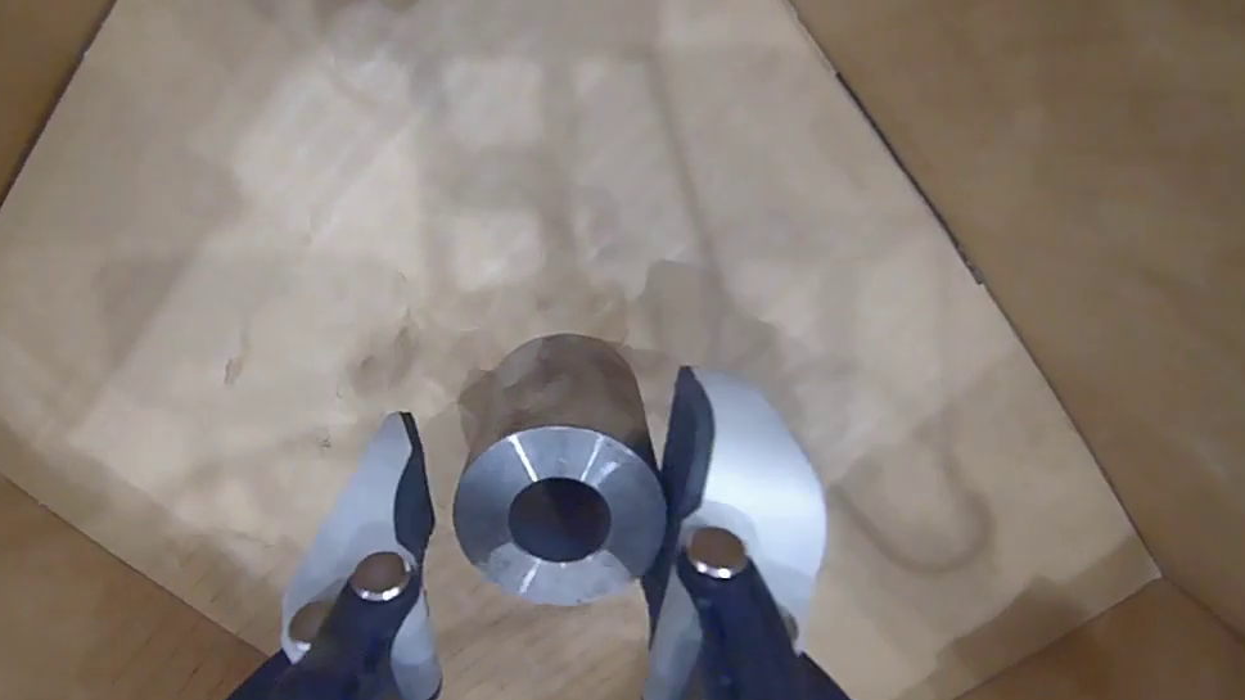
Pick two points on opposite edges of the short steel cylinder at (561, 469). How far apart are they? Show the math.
Real size ≈ 3.3 cm
Endpoints: (456, 493), (652, 450)
Size in pixels = sqrt((652 - 456)^2 + (493 - 450)^2) = 201 px
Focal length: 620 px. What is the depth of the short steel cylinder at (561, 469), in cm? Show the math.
Distance from the camera = focal length * real size / size in pixels = 620 * 3.3 / 201 = 10.2 cm
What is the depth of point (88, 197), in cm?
13.6
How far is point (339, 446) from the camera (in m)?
0.161
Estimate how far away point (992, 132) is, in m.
0.095
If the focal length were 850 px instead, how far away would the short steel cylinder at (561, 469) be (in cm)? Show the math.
Distance from the camera = focal length * real size / size in pixels = 850 * 3.3 / 201 = 14.0 cm
